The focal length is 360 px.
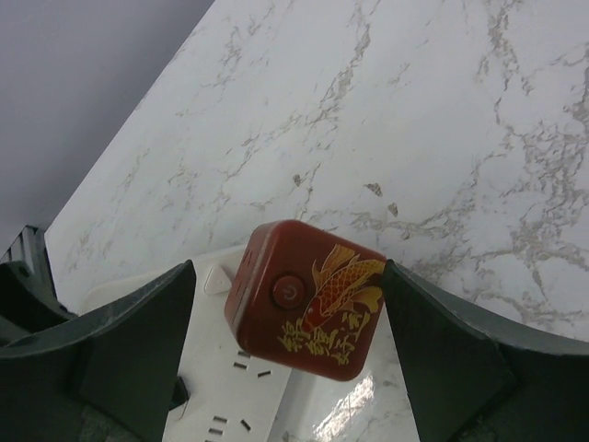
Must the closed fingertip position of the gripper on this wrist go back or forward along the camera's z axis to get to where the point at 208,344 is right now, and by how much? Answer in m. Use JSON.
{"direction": "forward", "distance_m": 0.042}

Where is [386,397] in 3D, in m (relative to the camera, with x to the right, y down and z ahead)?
(0.049, 0.092, 0.187)

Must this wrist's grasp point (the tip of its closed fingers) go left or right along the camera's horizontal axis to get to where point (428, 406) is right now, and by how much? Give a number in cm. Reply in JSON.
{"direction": "right", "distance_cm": 4.0}

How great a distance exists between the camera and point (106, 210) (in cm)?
41.0

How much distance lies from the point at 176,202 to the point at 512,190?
0.900 feet

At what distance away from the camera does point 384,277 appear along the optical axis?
148 mm

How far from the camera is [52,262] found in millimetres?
441

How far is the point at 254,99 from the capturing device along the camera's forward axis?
0.33m

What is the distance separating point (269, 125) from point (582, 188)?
219 mm

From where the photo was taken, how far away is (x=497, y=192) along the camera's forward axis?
190 millimetres

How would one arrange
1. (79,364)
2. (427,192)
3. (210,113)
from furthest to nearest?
(210,113) > (427,192) > (79,364)

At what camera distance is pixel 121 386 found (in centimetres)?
8.6

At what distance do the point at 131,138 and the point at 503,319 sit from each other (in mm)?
445

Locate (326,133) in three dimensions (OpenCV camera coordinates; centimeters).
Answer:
(2.5, -6.5, 26.8)

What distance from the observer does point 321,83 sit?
0.946 feet

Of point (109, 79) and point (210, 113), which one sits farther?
point (109, 79)

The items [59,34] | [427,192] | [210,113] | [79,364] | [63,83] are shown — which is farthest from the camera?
[63,83]

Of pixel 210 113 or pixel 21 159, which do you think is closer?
pixel 210 113

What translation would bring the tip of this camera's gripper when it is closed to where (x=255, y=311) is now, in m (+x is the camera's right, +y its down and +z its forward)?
(-0.013, 0.014, -0.008)

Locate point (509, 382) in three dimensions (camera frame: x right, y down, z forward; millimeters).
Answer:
(38, 29, 63)

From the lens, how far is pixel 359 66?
273 millimetres

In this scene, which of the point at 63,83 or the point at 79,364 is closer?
the point at 79,364

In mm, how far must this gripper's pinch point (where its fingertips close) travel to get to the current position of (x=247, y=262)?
27

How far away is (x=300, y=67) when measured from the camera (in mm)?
309

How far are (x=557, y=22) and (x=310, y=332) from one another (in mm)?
221

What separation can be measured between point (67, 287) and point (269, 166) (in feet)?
0.94

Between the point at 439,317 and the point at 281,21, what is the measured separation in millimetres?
339
